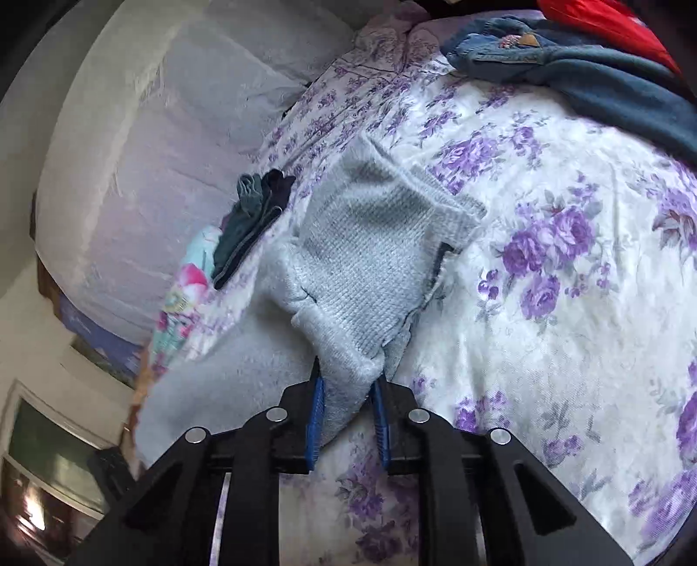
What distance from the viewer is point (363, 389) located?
0.315 ft

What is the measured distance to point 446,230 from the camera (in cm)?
9.3

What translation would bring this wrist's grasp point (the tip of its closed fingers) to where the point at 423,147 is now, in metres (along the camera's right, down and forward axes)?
(0.060, -0.160, 0.064)

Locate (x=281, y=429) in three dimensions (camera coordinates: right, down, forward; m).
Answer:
(-0.020, 0.039, 0.070)

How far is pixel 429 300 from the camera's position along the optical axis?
115 millimetres

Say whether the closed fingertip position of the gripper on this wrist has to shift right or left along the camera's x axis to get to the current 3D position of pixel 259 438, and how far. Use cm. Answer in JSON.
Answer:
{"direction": "left", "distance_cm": 2.6}

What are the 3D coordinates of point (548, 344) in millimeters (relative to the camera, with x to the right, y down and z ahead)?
(61, 15, 65)

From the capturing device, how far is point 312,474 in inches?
4.39

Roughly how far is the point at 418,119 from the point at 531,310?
24.5cm

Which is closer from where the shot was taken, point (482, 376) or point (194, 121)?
point (482, 376)

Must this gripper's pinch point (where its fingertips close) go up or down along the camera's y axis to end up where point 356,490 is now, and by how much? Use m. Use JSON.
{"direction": "down", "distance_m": 0.044}

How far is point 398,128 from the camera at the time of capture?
261 mm

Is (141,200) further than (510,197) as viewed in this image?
Yes

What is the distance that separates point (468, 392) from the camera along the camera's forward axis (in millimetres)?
80

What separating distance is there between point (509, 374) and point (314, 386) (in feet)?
0.22

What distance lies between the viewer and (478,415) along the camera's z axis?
73mm

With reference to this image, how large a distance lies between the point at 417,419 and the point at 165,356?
0.93m

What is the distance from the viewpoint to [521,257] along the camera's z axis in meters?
0.09

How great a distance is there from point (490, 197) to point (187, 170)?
0.98 meters

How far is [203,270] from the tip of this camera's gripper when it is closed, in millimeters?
769

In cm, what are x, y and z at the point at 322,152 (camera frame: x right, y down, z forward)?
(-6.0, -31.0, 51.4)

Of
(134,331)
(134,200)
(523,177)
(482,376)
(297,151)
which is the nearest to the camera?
(482,376)

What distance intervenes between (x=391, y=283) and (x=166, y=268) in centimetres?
118.2

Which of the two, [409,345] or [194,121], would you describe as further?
[194,121]

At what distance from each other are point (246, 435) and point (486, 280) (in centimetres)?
9.9

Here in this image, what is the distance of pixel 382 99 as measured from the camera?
0.43m

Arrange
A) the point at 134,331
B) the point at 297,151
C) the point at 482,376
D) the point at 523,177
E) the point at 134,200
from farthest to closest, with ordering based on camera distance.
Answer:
the point at 134,331
the point at 134,200
the point at 297,151
the point at 523,177
the point at 482,376
